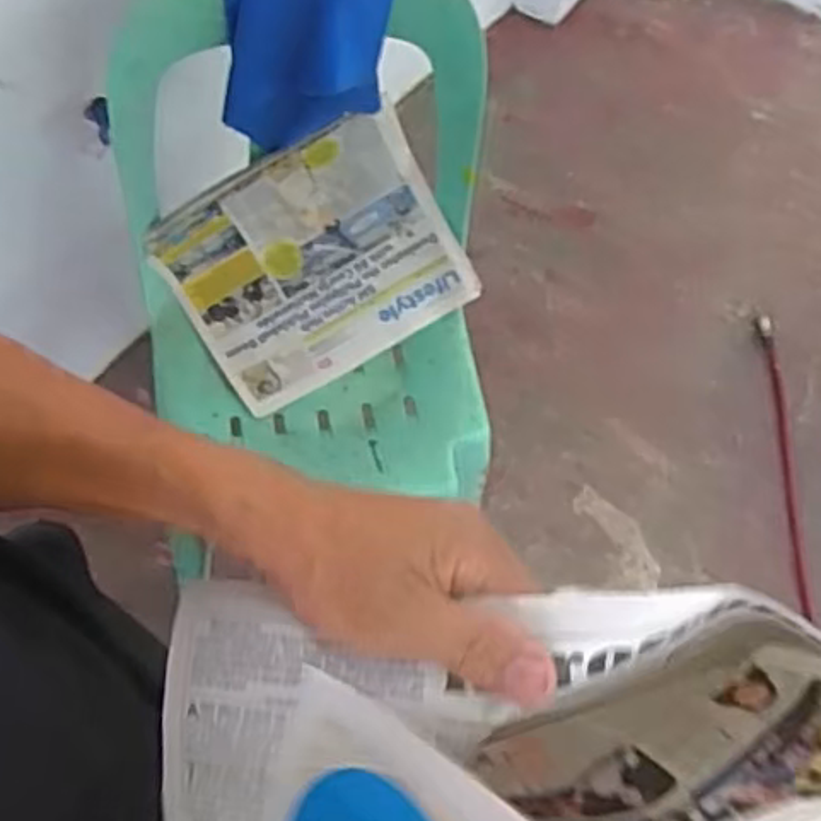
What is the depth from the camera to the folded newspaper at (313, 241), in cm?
118.1
